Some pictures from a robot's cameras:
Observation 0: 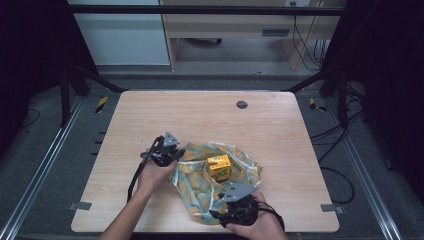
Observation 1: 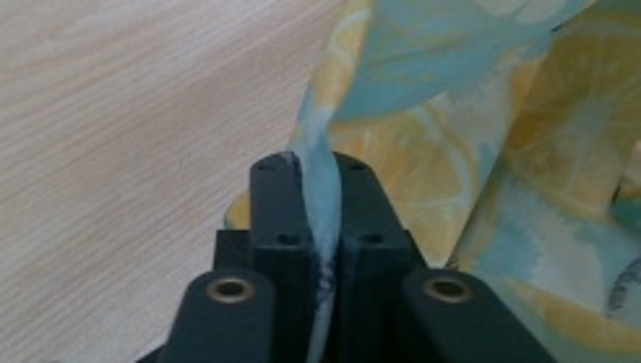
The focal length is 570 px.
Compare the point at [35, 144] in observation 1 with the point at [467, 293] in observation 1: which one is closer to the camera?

point at [467, 293] in observation 1

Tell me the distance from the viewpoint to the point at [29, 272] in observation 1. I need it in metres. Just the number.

0.141

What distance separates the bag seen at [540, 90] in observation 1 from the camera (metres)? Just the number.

0.172

